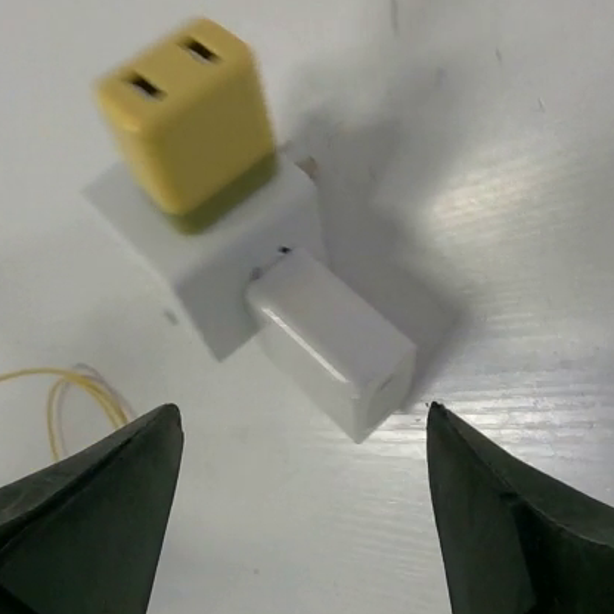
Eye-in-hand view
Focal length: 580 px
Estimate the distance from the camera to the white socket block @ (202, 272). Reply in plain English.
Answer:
7.0 inches, roughly.
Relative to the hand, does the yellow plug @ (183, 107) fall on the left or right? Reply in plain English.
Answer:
Left, I think.
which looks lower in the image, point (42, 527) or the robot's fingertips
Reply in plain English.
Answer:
Point (42, 527) is lower in the image.
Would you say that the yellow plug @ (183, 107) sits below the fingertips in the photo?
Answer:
No.
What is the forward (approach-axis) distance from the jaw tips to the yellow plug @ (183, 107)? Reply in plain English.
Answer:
Approx. 2.1 inches.
